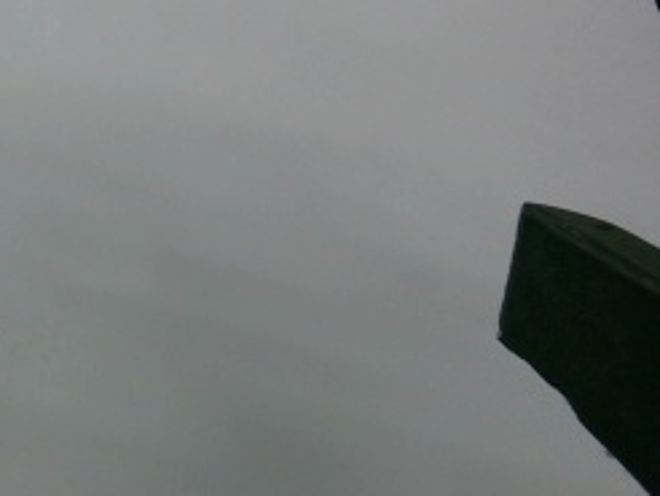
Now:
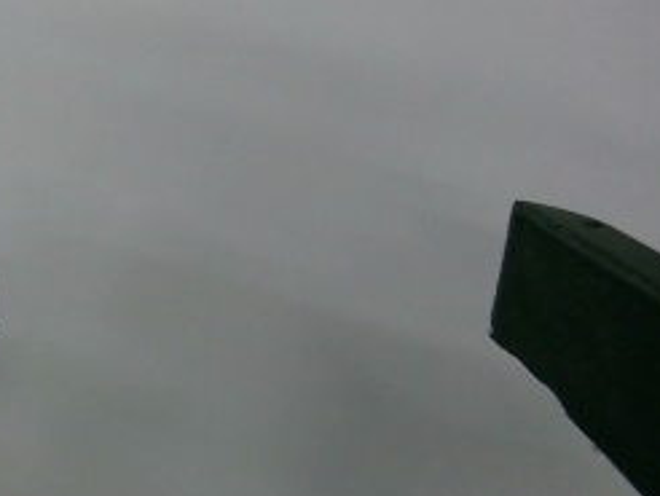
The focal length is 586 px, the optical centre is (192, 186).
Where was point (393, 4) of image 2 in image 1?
[334, 101]
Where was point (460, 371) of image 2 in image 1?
[399, 439]
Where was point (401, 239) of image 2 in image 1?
[345, 317]
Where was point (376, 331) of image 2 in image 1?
[326, 402]
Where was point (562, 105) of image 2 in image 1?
[478, 197]
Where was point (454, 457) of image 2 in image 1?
out of view
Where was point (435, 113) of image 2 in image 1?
[373, 202]
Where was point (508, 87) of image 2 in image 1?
[433, 179]
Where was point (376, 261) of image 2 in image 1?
[324, 337]
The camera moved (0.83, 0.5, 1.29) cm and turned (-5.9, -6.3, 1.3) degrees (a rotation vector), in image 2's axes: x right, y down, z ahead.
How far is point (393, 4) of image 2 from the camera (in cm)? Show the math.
Same point in image 1: (334, 101)
Lens distortion: small
Without the rotation = (334, 101) rotated by (5.9, 6.3, -1.3) degrees = (405, 30)
Shift in y = 30 - 4 = 26 px
Pixels from centre = 30 - 186 = -156 px
Depth = (focal length × move down - pixels from centre × move ahead) / shift = (586 × 0.5 - (-156) × 1.29) / 26 = (293 - (-201.24)) / 26 = 494.24 / 26 = 19.0 cm
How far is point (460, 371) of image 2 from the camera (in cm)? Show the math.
Same point in image 1: (399, 439)
Lens distortion: small
Without the rotation = (399, 439) rotated by (5.9, 6.3, -1.3) degrees = (470, 375)
Shift in x = 470 - 460 = 10 px
Pixels from centre = 470 - 192 = 278 px
Depth = (focal length × move right - pixels from centre × move ahead) / shift = (586 × 0.83 - 278 × 1.29) / 10 = (486.38 - 358.62) / 10 = 127.76 / 10 = 12.8 cm
